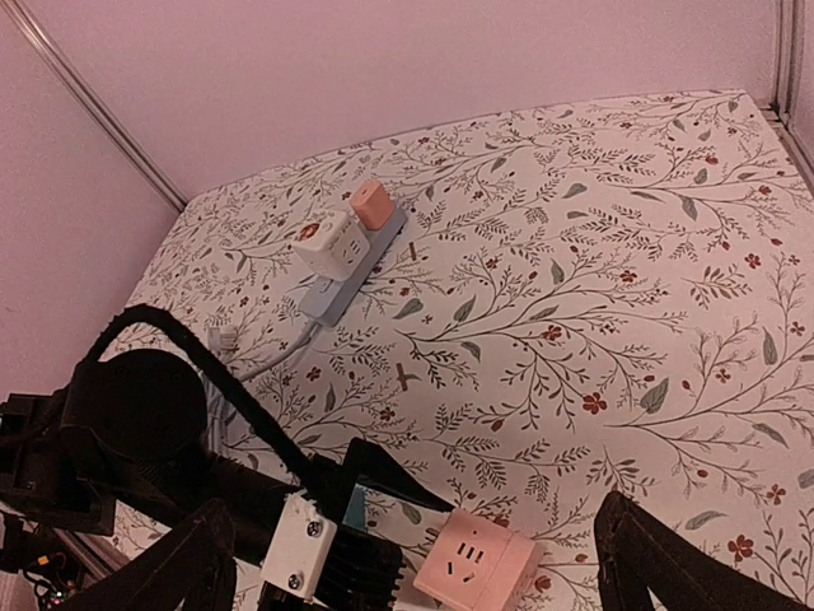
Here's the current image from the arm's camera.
Across and up/down, how far is the pink cube seen at [478, 567] from where the TCP is pointing? Roughly is fine.
4 centimeters to the right; 15 centimeters down
Does the white cube socket seen at [332, 245] lie left or right of the jaws?
Left
Would the pink cube seen at [478, 567] remain out ahead of the end effector after it moves 18 centimeters forward? (yes/no)
No
Would the gripper still be short of the white cube socket seen at [332, 245] after advancing 57 centimeters in the direction it points? (yes/no)
No
